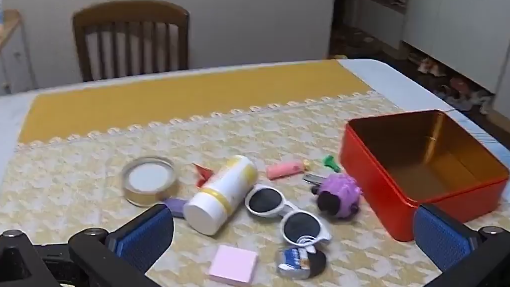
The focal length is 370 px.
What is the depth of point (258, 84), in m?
0.738
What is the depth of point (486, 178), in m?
0.488
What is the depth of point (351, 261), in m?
0.387
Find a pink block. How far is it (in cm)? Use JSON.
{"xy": [233, 266], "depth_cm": 35.7}
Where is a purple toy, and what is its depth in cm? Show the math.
Location: (338, 194)
Edge pixels: (336, 173), (336, 217)
Size in the image = 217 − 173 = 44 px
Physical size ≈ 5.3 cm
Distance from the camera = focal length × physical size ÷ size in the image = 370 × 5.3 ÷ 44 = 44.6 cm
